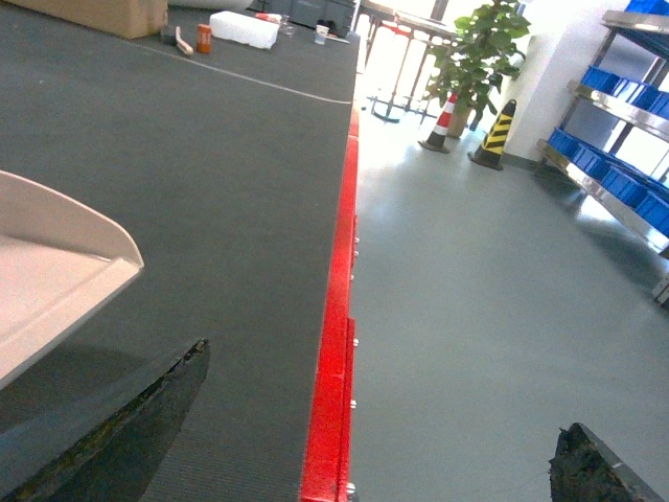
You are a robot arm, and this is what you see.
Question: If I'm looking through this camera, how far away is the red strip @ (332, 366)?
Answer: Estimated at 46 centimetres.

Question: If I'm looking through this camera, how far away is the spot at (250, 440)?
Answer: Estimated at 35 centimetres.

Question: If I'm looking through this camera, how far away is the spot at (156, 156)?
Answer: Estimated at 78 centimetres.

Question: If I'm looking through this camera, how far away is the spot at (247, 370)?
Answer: Estimated at 42 centimetres.

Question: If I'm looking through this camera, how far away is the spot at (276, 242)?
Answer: Estimated at 65 centimetres.

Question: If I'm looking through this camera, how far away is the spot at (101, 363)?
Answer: Estimated at 37 centimetres.

